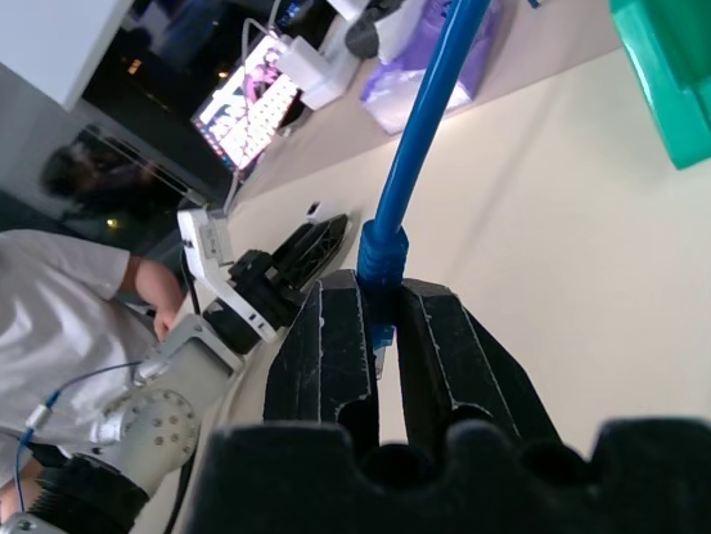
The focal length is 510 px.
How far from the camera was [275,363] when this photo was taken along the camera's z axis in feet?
0.248

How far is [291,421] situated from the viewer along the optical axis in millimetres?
64

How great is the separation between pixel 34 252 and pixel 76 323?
14.6cm

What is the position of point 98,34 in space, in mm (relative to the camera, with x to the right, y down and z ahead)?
(-550, -497, 1074)

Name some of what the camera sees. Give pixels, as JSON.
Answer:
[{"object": "blue cable", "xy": [430, 115]}]

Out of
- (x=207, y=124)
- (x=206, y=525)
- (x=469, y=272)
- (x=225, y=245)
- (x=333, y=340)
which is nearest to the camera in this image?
(x=206, y=525)

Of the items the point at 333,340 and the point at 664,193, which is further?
the point at 664,193

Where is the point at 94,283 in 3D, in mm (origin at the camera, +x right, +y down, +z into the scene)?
(-472, 30, 902)

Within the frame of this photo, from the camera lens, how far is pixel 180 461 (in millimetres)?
341

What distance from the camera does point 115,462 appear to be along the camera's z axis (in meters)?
0.311

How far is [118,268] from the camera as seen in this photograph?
0.923 meters

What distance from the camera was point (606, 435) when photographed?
6.0cm

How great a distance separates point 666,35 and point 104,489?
0.366 meters

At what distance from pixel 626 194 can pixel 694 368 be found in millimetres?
89

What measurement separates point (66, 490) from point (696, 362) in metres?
0.326

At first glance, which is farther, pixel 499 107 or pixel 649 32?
pixel 499 107

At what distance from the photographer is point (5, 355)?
0.823m

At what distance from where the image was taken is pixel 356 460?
2.26 inches
